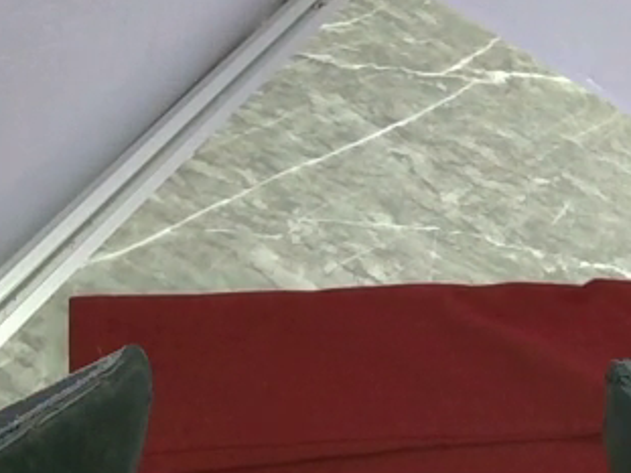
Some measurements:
Quick one: depth of the spot at pixel column 197, row 61?
a: 34.7 cm
b: 58.6 cm
c: 20.5 cm
Answer:
b
what is distance between the spot at pixel column 487, row 421 and the spot at pixel column 601, row 333
a: 10.6 cm
b: 5.5 cm
c: 20.3 cm
Answer:
a
How far would I have to move to get from the spot at pixel column 49, row 23 to the spot at pixel column 177, row 151 in a straight line?
a: 8.4 cm
b: 13.0 cm
Answer:
b
is the spot at pixel column 177, row 151 more distant from the lens than the spot at pixel column 487, row 421
a: No
b: Yes
Answer:
b
In this picture, how far from the camera is the spot at pixel column 49, row 23?
a: 81.6 cm
b: 41.3 cm
c: 10.6 cm
d: 20.9 cm
Answer:
b
